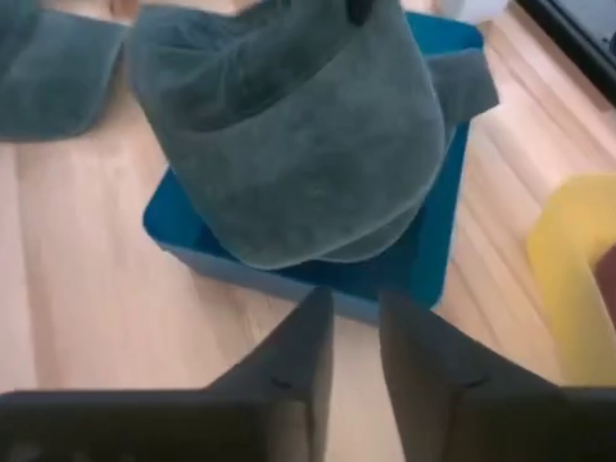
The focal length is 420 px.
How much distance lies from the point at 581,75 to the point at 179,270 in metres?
0.424

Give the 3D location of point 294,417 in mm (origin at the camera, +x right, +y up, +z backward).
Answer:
(-1, -17, -38)

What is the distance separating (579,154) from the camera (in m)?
0.363

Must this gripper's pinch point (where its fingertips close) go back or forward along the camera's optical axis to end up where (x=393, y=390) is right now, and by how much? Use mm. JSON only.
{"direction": "back", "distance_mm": 20}

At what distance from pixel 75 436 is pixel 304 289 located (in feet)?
0.741

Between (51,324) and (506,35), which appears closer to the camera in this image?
(51,324)

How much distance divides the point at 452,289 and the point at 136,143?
28.8cm

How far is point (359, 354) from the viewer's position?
28.4 centimetres

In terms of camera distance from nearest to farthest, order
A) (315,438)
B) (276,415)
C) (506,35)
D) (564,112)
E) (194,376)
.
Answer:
1. (276,415)
2. (315,438)
3. (194,376)
4. (564,112)
5. (506,35)

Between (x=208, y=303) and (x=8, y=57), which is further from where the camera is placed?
(x=8, y=57)

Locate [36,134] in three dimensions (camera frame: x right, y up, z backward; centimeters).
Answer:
(-23.2, 8.3, -36.0)

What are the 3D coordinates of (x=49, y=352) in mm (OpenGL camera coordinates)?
(-175, -82, -285)

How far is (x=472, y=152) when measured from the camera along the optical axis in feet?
1.191

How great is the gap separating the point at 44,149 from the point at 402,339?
38.2cm

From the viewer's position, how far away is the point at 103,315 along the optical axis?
29.7 centimetres

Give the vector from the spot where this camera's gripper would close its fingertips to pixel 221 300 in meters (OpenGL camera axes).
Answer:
(-0.076, -0.031, -0.193)

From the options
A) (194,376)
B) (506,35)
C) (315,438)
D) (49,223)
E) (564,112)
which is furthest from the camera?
(506,35)

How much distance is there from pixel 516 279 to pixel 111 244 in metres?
0.309

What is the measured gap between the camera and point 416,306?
9.1 centimetres

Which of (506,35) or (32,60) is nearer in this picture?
(32,60)

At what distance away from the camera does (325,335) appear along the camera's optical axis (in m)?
0.077

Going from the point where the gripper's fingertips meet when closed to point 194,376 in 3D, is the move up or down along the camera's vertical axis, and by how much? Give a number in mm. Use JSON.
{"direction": "down", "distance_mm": 78}

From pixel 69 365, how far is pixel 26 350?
3.3cm

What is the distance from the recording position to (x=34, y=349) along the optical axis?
0.286 metres

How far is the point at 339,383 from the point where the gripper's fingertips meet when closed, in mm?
186

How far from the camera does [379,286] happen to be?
0.300 meters

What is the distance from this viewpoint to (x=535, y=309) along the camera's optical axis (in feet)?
0.981
